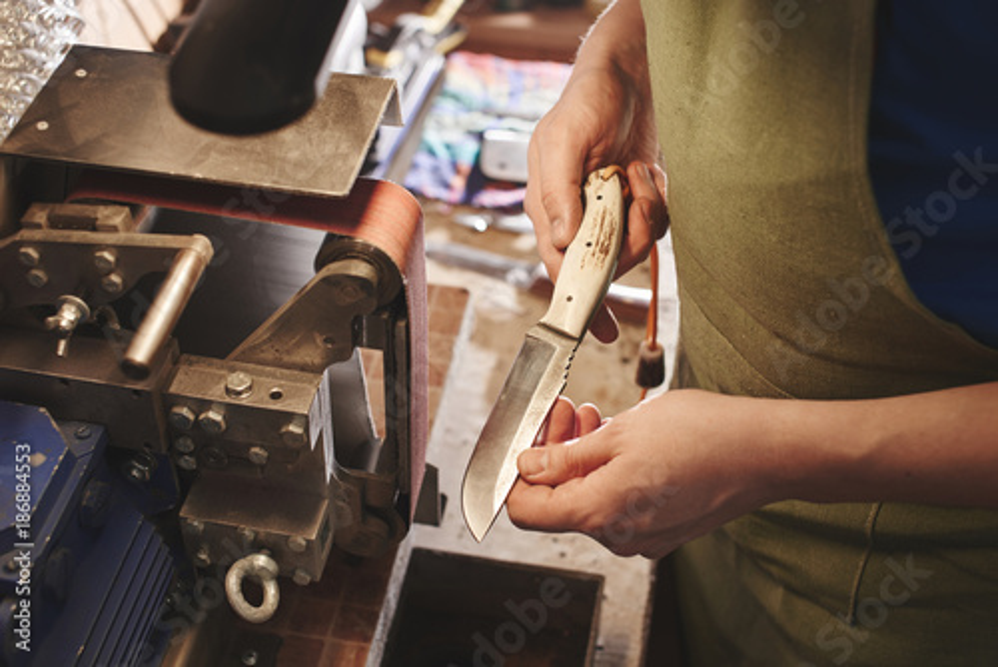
gripper opening for the white bone handle near <589, 254> = 3.0 cm
true length of the knife = 23.5 cm
the white bone handle near <589, 254> tip-to-tip length = 10.8 cm
the metal tube near <164, 312> camera range = 71.5 cm
the white bone handle near <589, 254> to the metal tube near <164, 312> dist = 27.2 cm
